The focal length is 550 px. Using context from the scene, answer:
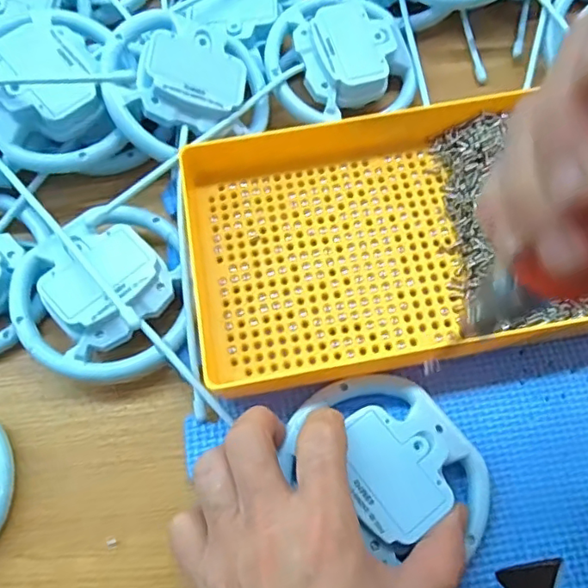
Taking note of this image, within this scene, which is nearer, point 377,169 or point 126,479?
point 126,479

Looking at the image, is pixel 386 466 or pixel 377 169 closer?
pixel 386 466

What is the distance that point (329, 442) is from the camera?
23.1cm

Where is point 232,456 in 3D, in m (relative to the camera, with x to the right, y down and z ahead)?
(-0.026, 0.069, 0.236)

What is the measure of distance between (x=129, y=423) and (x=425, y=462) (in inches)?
6.38

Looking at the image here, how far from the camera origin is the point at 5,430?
31.1 cm

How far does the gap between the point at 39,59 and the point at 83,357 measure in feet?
0.58

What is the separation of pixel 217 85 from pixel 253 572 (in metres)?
0.27

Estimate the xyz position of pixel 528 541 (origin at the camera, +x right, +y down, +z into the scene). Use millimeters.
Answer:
(115, 122, 270)

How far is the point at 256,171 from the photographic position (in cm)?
34.9

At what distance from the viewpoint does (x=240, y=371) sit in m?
0.30

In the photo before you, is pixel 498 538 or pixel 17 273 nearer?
pixel 498 538

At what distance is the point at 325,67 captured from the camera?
0.36 m

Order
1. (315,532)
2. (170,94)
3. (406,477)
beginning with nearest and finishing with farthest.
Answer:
(315,532)
(406,477)
(170,94)

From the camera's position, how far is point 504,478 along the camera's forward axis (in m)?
0.28

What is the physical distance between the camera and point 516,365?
30.3 centimetres

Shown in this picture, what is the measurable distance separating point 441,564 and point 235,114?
274 millimetres

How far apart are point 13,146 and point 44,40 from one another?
0.07m

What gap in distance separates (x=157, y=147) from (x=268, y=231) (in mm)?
86

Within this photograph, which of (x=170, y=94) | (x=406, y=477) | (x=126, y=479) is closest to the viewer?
(x=406, y=477)

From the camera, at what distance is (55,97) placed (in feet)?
1.06

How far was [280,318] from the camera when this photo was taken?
310 mm

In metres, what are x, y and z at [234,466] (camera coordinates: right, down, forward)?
(-0.025, 0.073, 0.235)
